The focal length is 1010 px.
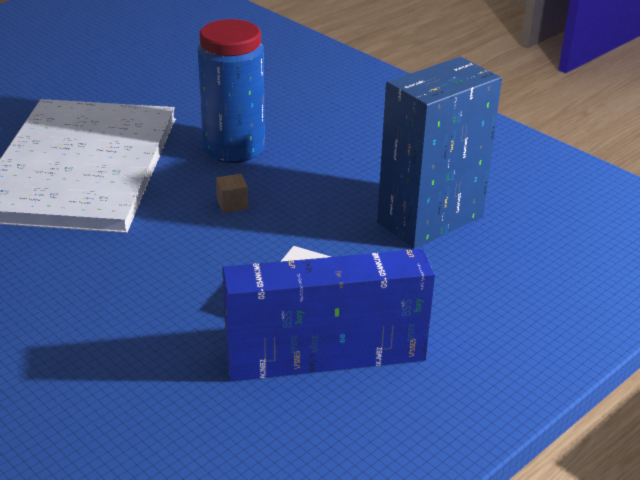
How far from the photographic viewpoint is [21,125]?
46.65 inches

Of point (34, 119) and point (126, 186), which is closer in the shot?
point (126, 186)

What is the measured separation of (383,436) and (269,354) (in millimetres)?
116

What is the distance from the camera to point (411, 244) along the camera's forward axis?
998mm

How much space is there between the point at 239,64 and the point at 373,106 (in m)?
0.243

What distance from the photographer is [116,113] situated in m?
1.180

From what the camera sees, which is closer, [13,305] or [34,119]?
[13,305]

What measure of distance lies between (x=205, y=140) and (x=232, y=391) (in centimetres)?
37.8

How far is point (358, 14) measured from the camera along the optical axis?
12.600 ft

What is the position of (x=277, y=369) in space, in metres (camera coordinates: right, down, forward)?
(-0.035, 0.108, 0.840)

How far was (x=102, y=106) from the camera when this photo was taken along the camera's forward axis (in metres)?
1.193

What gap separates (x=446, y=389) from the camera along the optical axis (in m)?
0.837

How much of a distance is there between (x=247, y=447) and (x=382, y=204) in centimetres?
32.8

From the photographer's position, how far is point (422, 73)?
956mm

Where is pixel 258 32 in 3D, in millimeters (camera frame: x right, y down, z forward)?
(-65, -219, 1062)

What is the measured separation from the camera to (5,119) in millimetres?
1196

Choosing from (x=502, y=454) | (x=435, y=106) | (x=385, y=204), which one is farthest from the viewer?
(x=385, y=204)
